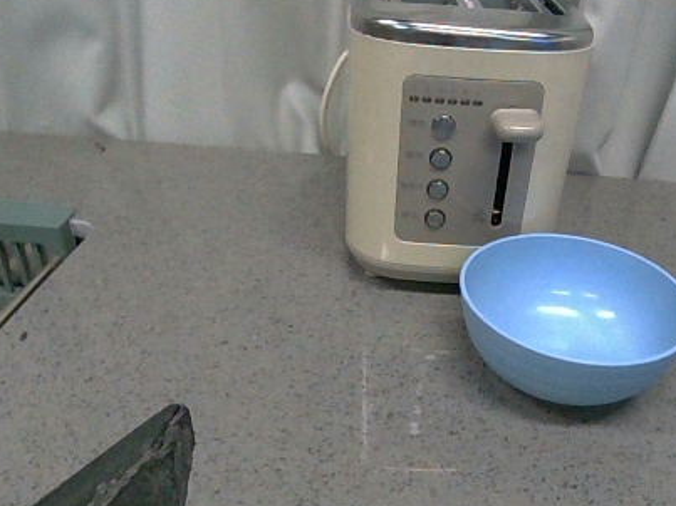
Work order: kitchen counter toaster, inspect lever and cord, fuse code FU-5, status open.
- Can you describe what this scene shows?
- A cream toaster with a silver control panel stands on a speckled grey countertop, with a light blue bowl in front of it to the right. A pale curtain hangs behind the counter, and part of a green slatted object shows at the left edge. The dark tip of a gripper pokes in at the lower left.
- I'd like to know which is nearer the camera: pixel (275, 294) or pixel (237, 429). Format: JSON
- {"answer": "pixel (237, 429)"}
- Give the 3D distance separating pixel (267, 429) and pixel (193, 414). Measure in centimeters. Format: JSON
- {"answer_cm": 4.3}
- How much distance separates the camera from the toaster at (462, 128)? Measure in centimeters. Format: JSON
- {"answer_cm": 41.4}
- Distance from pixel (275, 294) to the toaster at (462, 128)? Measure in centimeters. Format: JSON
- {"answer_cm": 17.4}
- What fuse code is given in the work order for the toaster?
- The fuse code given is FU-5.
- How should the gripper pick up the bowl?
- Pinch the bowl gently by its rim and keep it level while lifting.
